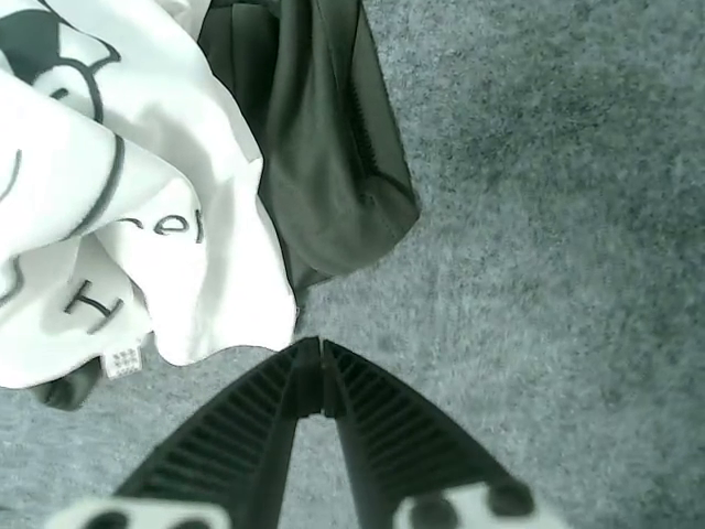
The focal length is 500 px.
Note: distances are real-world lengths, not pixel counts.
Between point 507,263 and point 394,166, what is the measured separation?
5.5 cm

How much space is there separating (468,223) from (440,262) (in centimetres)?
1.8

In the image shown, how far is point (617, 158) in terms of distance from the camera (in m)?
0.172

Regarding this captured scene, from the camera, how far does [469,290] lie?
0.608 feet

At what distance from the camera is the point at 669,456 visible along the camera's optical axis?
19.9cm

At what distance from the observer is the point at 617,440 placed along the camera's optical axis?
0.645 ft

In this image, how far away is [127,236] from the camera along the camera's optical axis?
0.144 meters

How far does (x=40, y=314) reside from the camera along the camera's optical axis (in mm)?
133

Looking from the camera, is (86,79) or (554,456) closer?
(86,79)

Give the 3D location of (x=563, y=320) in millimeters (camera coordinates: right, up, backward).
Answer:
(82, -22, -186)

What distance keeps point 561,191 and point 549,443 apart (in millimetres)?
99

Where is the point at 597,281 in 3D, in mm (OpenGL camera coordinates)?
(92, -8, -182)

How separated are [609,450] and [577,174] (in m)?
0.109

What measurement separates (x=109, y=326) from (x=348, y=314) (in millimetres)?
83

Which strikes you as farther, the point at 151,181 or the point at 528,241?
the point at 528,241

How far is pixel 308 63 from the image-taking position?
0.161 m

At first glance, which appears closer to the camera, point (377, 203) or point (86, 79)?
point (86, 79)

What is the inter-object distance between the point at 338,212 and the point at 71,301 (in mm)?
84

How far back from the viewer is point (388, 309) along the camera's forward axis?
0.189m

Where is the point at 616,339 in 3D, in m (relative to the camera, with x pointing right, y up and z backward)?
(0.102, -0.030, -0.187)

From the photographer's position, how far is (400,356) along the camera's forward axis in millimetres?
194
